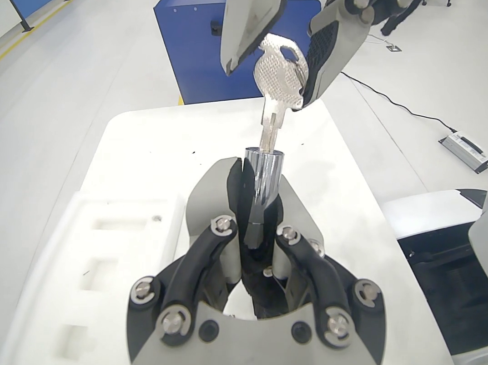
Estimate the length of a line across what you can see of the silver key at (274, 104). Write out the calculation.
True size ~ 5.1 cm
Endpoints: (266, 152), (287, 38)
Size in pixels = sqrt((287 - 266)**2 + (152 - 38)**2) = 116 px
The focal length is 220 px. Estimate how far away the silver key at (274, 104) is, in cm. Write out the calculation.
Distance from the camera = focal length * true size / size in pixels = 220 * 5.1 / 116 = 9.7 cm
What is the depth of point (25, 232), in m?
1.03
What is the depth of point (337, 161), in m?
0.48
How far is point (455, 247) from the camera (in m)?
0.65
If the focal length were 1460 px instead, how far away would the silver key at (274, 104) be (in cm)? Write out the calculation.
Distance from the camera = focal length * true size / size in pixels = 1460 * 5.1 / 116 = 64.2 cm
